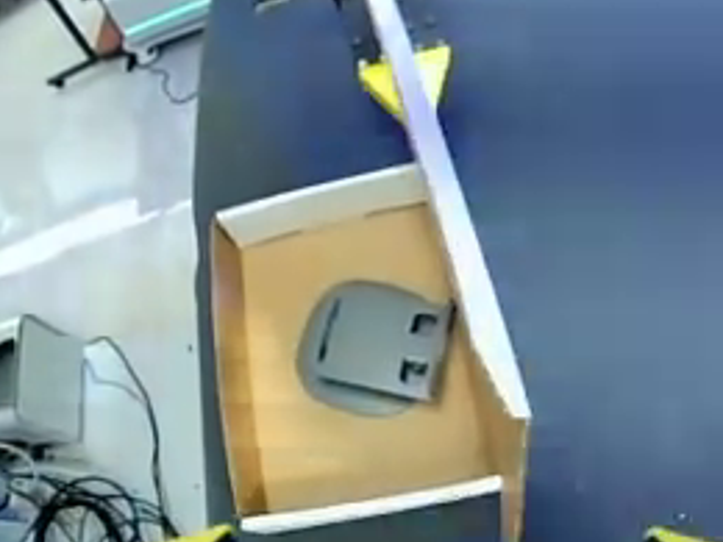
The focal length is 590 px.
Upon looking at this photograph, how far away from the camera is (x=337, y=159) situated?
0.43 metres

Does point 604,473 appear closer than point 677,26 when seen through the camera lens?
Yes

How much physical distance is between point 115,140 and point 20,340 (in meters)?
0.84

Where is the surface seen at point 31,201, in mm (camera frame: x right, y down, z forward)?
(-1033, -230, 1605)

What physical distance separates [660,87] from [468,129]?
0.541 feet

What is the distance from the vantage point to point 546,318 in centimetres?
34.6

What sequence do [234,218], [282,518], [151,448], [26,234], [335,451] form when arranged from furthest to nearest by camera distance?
[26,234], [151,448], [234,218], [335,451], [282,518]

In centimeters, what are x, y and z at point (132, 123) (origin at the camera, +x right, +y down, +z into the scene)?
(-70.4, -45.2, 164.3)

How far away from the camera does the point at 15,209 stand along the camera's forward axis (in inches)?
63.54

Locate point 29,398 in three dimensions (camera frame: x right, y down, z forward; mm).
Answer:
(-641, 227, 963)

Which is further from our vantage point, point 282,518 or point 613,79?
point 613,79

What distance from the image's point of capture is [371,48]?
0.984 ft

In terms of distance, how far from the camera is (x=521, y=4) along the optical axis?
47.6 centimetres

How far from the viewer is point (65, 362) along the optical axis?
1102 millimetres

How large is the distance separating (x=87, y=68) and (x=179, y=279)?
1.06 meters

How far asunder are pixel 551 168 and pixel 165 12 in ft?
5.13

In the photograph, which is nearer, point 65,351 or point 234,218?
point 234,218

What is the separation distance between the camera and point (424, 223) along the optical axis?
38.6 cm

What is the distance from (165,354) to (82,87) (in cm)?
119.5

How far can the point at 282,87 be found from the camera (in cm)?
47.8

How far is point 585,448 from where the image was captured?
0.31 meters

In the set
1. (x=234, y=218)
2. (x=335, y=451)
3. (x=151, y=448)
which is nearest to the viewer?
(x=335, y=451)

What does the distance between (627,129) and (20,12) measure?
2.91 metres
